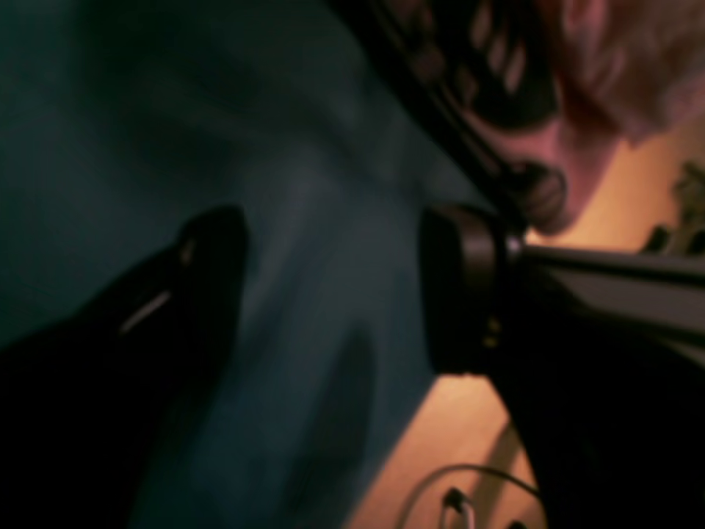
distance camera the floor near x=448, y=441 16.2 centimeters.
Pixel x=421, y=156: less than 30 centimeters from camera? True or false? True.
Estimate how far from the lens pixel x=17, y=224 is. 8.6 centimeters.
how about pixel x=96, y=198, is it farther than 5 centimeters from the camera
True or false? True.
